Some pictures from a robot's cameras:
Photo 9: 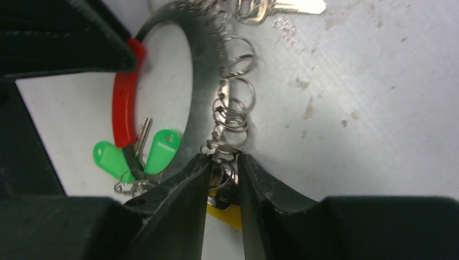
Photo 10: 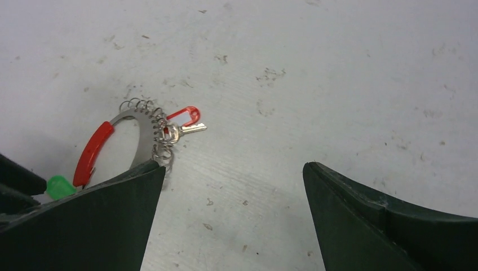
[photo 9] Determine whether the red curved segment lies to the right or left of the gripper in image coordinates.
left
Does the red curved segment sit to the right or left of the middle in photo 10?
left
